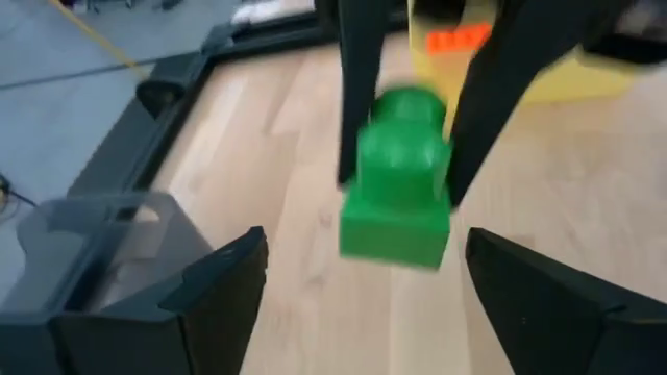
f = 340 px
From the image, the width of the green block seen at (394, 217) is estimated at 2 cm.
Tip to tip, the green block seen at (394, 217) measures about 5 cm.
